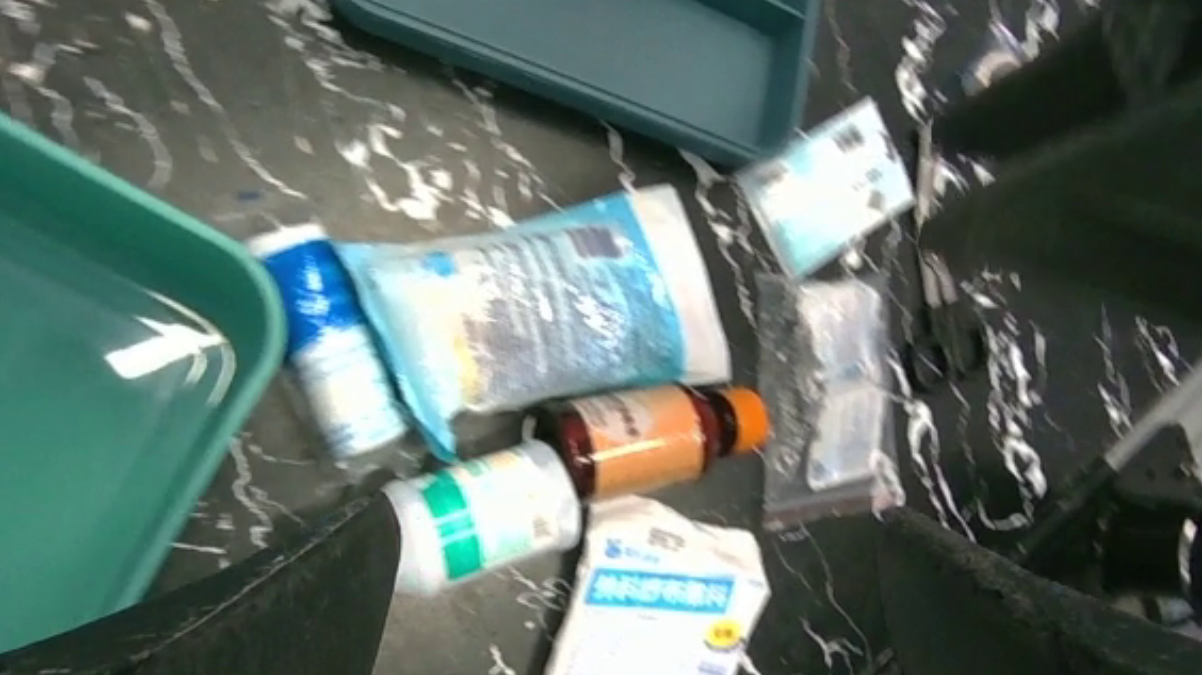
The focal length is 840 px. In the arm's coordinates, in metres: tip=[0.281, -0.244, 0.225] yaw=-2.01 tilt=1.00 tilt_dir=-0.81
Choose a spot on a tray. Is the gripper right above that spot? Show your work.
Tray: at (661, 18)
Where the gripper would land: (388, 476)
Error right in the image ≈ 0.119 m
Error up in the image ≈ 0.212 m
Image right, in the arm's axes = (cos(yaw), sin(yaw)) = (cos(-2.01), sin(-2.01)) = (-0.425, -0.905)
Image up, in the arm's axes = (-sin(yaw), cos(yaw)) = (0.905, -0.425)
Move = error right · image right + error up · image up = 0.119 · (-0.425, -0.905) + 0.212 · (0.905, -0.425) = (0.141, -0.198) m
Target = tip + move = (0.281, -0.244) + (0.141, -0.198) = (0.422, -0.442) m
Length of the move = √(0.141² + (-0.198)²) = 0.243 m
Lined up (within 0.02 m)? 0.243 ≥ 0.02, so no
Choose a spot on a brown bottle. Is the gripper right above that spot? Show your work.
Brown bottle: at (638, 441)
Where the gripper would land: (388, 476)
Error right in the image ≈ 0.089 m
Error up in the image ≈ 0.014 m
Image right, in the arm's axes = (cos(yaw), sin(yaw)) = (cos(-2.01), sin(-2.01)) = (-0.425, -0.905)
Image up, in the arm's axes = (-sin(yaw), cos(yaw)) = (0.905, -0.425)
Move = error right · image right + error up · image up = 0.089 · (-0.425, -0.905) + 0.014 · (0.905, -0.425) = (-0.025, -0.086) m
Target = tip + move = (0.281, -0.244) + (-0.025, -0.086) = (0.256, -0.330) m
Length of the move = √((-0.025)² + (-0.086)²) = 0.090 m
Lined up (within 0.02 m)? 0.090 ≥ 0.02, so no
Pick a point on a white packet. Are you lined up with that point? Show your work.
White packet: at (670, 590)
Where the gripper would land: (388, 476)
Error right in the image ≈ 0.120 m
Error up in the image ≈ -0.052 m
Image right, in the arm's axes = (cos(yaw), sin(yaw)) = (cos(-2.01), sin(-2.01)) = (-0.425, -0.905)
Image up, in the arm's axes = (-sin(yaw), cos(yaw)) = (0.905, -0.425)
Move = error right · image right + error up · image up = 0.120 · (-0.425, -0.905) + (-0.052) · (0.905, -0.425) = (-0.098, -0.087) m
Target = tip + move = (0.281, -0.244) + (-0.098, -0.087) = (0.183, -0.331) m
Length of the move = √((-0.098)² + (-0.087)²) = 0.131 m
Lined up (within 0.02 m)? 0.131 ≥ 0.02, so no
